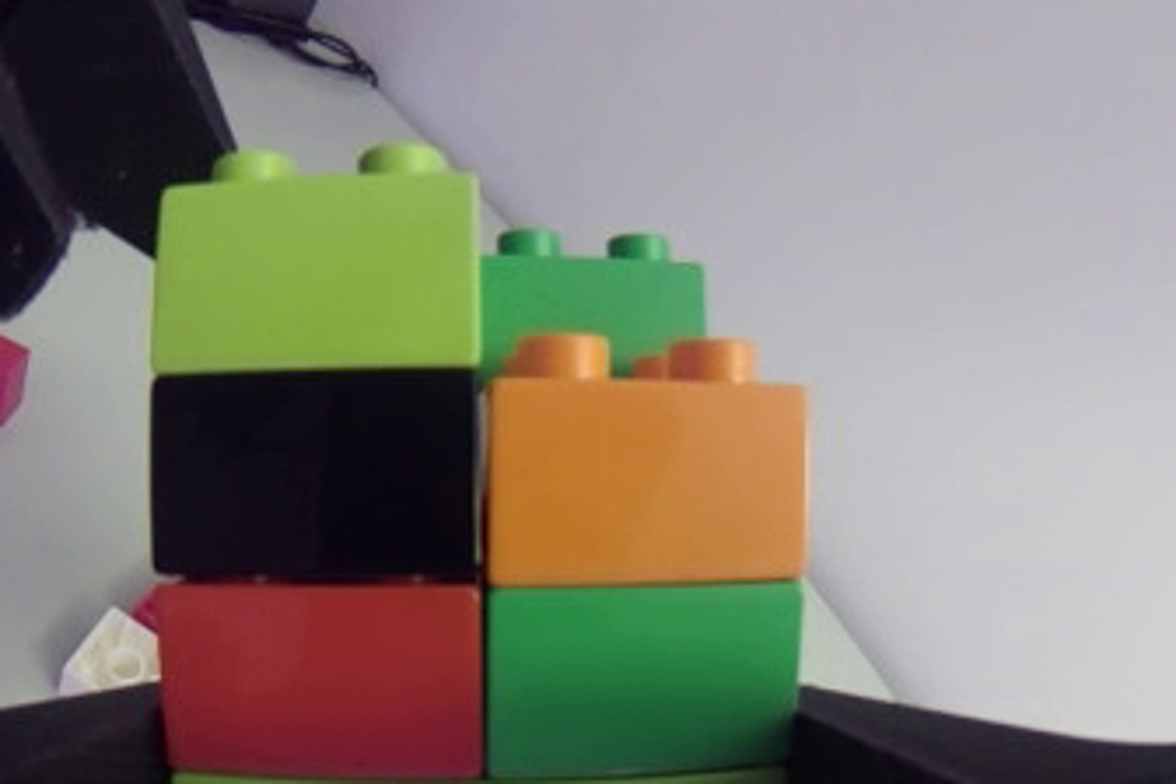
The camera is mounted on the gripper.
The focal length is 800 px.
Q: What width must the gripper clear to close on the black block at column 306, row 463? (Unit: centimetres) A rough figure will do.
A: The span of the black block at column 306, row 463 from edge to edge is 2 centimetres.
